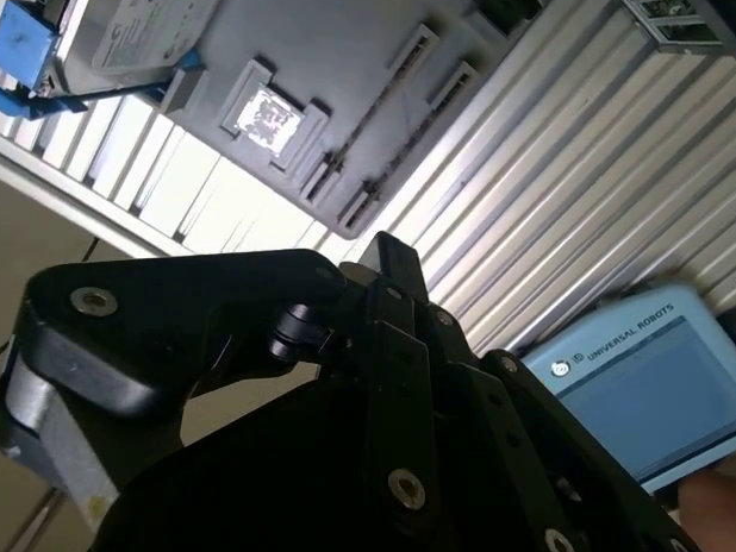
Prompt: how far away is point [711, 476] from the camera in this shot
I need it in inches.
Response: roughly 24.4in

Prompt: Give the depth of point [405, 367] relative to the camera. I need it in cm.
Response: roughly 8.9cm

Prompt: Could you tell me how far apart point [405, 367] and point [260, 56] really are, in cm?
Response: roughly 29.9cm

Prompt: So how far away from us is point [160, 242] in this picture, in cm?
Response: roughly 39.7cm

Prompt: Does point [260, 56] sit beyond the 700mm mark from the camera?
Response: nope

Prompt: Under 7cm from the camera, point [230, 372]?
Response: nope

